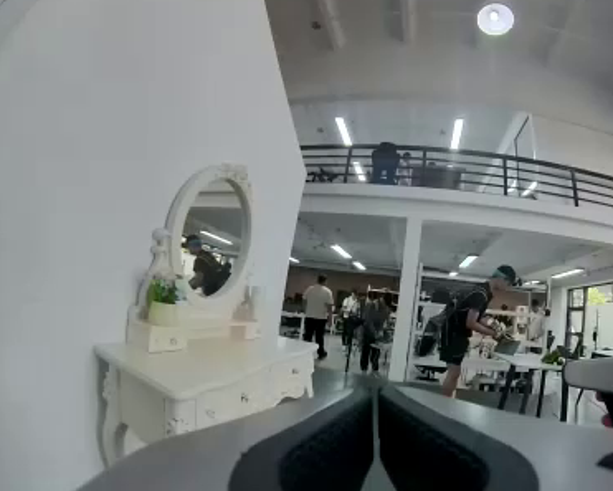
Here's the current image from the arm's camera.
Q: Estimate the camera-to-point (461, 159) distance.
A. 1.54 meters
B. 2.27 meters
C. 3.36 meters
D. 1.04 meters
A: C
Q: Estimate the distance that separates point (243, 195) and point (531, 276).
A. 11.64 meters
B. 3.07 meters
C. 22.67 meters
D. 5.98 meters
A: D
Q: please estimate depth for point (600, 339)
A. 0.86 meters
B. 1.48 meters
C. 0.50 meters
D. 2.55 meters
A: D
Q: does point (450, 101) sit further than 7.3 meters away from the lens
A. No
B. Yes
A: A
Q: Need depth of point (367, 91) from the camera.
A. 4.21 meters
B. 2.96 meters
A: A
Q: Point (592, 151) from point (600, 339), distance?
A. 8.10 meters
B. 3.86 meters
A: B
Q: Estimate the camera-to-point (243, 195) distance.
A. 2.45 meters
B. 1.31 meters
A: B
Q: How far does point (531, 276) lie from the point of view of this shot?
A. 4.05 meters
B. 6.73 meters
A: A
